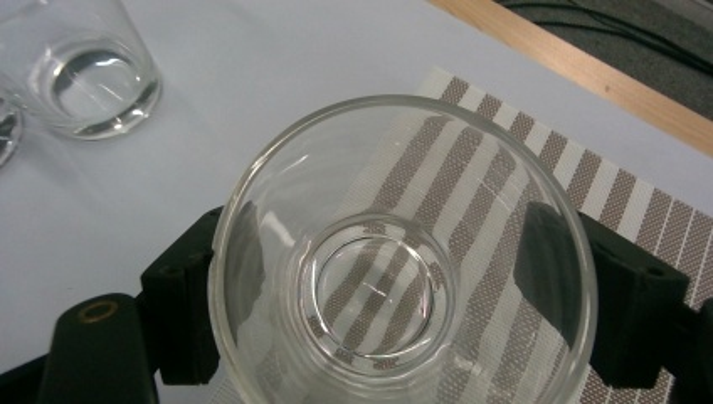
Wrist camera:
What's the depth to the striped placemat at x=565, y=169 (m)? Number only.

0.212

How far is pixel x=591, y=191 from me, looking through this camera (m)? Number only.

0.209

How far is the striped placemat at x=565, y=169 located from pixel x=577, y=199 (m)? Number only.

0.019

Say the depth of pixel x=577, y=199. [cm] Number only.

20.7

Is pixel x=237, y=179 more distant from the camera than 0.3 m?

No.

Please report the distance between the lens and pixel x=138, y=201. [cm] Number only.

18.8

